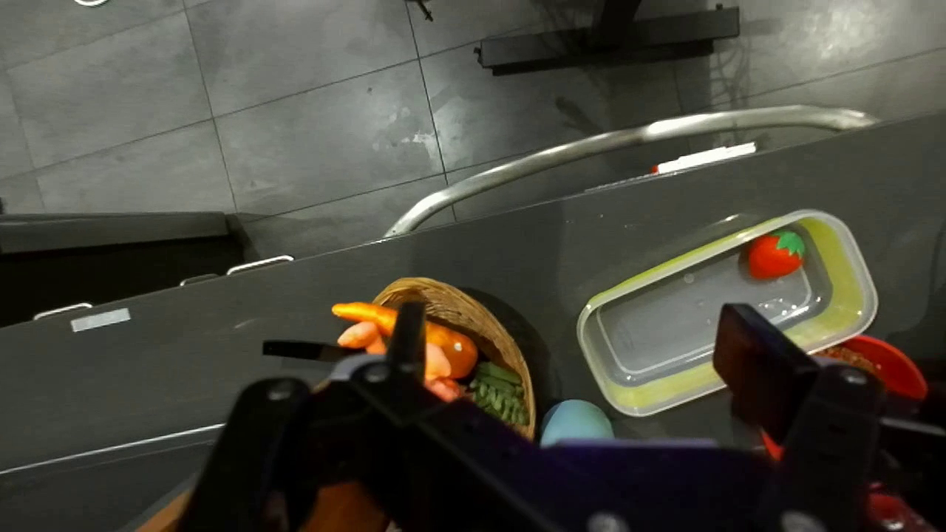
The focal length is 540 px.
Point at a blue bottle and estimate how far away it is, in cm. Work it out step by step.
Position in the image: (576, 423)
Edge pixels: (541, 424), (608, 418)
Size in the image = √((608 - 541)² + (424 - 418)²) = 67 px
Physical size ≈ 6.7 cm
Depth = focal length × physical size / size in the image = 540 × 6.7 / 67 = 54.0 cm
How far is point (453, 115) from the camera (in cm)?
128.6
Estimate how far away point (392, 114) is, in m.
1.30
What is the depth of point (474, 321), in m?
0.50
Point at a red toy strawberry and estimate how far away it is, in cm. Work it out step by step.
Position in the image: (771, 256)
Edge pixels: (771, 233), (781, 277)
Size in the image = √((781 - 771)² + (277 - 233)²) = 45 px
Physical size ≈ 4.2 cm
Depth = focal length × physical size / size in the image = 540 × 4.2 / 45 = 50.4 cm
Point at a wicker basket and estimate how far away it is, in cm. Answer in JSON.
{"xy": [482, 326], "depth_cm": 49.6}
